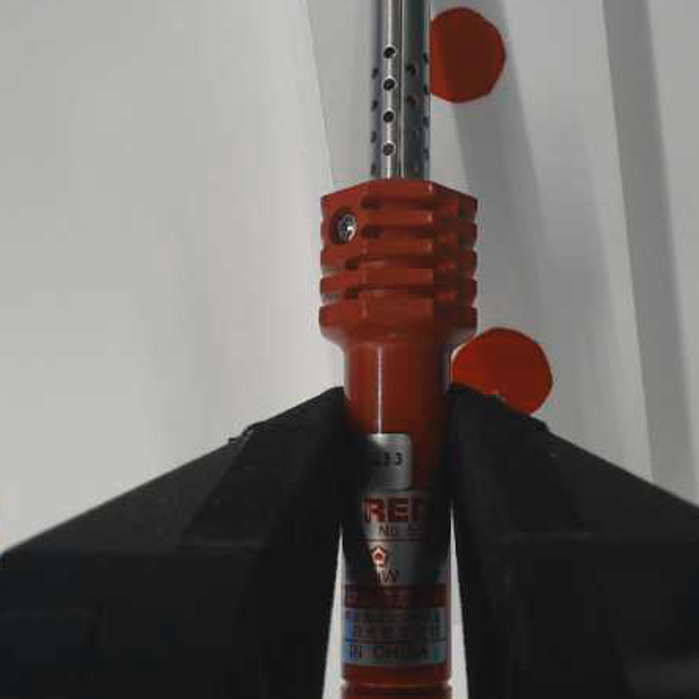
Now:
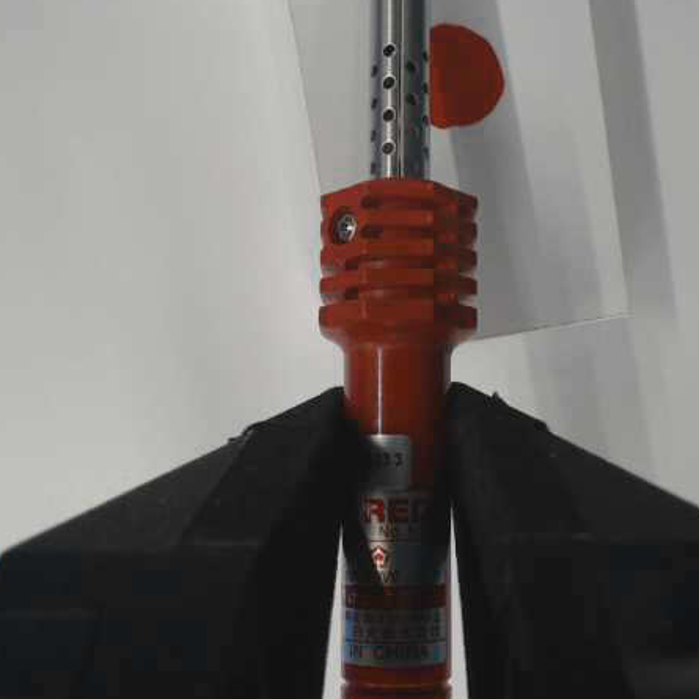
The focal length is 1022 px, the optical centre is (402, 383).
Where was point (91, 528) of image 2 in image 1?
on the gripper
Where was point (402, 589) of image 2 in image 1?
moved
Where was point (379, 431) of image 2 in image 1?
moved
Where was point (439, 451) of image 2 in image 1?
moved
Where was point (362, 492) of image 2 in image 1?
moved
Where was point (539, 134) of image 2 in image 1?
[584, 428]
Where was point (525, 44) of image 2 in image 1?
[573, 347]
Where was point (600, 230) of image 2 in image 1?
hidden
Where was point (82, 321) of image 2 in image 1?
hidden
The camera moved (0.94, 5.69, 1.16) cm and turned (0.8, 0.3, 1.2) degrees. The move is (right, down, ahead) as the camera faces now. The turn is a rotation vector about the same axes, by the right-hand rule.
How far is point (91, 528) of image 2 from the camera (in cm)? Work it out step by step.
In image 1: it moves with the camera, so can't triangulate
Depth by eye ≈ 8.9 cm
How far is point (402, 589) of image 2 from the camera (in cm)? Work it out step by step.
In image 1: it moved, so can't triangulate
Depth by eye ≈ 14.5 cm
